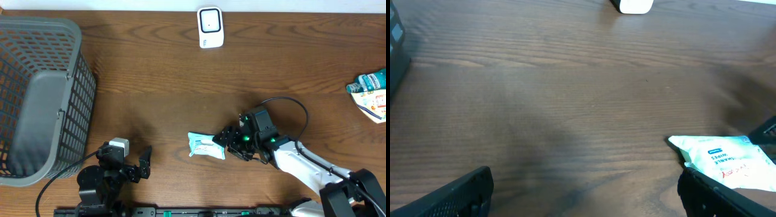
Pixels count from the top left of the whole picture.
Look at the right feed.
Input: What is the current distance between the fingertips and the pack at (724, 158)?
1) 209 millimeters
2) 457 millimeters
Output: 1
